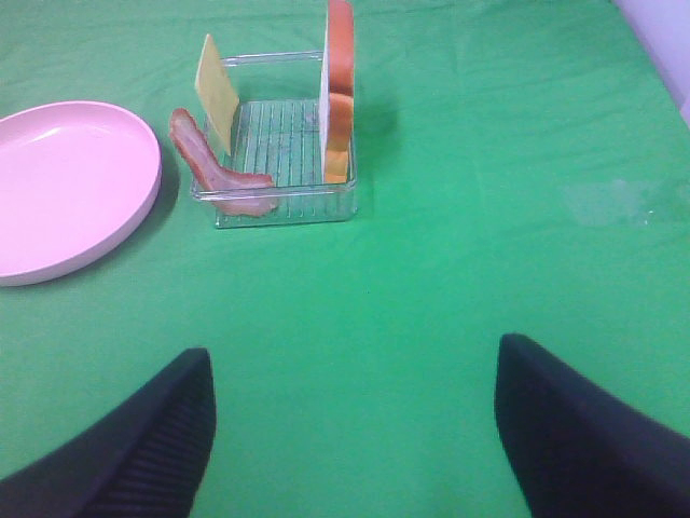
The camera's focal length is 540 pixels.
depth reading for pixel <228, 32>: 66 cm
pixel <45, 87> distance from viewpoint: 60 cm
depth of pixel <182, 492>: 10 cm
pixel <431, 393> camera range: 36 cm
